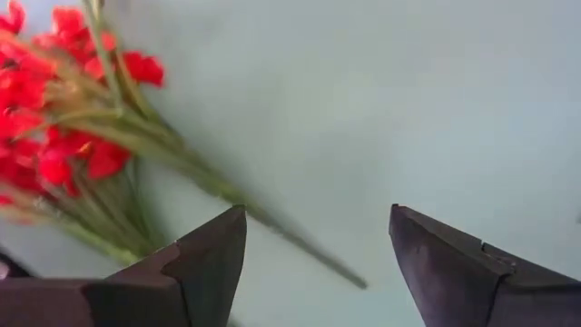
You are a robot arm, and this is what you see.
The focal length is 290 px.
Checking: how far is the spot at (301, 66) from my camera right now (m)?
Around 0.205 m.
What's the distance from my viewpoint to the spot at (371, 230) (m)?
Around 0.220 m.
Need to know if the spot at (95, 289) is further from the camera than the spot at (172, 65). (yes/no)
No.
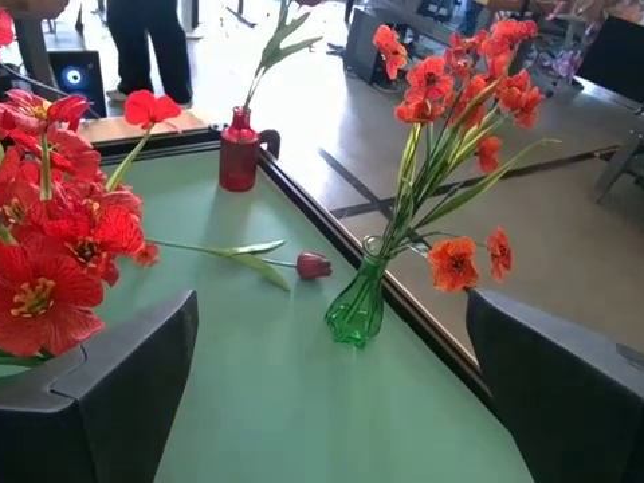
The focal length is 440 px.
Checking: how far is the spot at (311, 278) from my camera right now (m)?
Around 0.558 m.
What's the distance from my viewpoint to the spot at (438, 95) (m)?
Around 0.333 m.
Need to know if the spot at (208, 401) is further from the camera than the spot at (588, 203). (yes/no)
No.
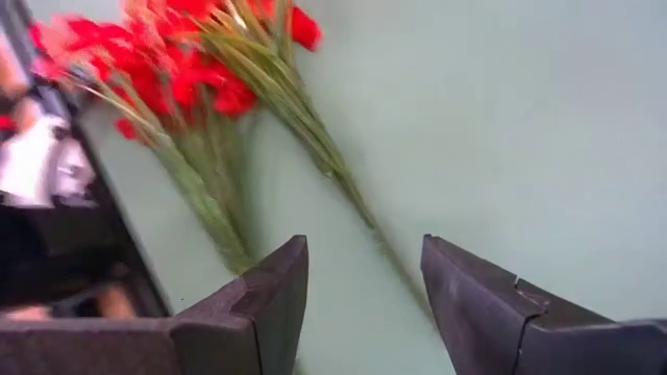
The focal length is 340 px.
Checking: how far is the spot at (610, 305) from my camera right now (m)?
Around 0.198 m.
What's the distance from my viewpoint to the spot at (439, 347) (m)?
Around 0.208 m.
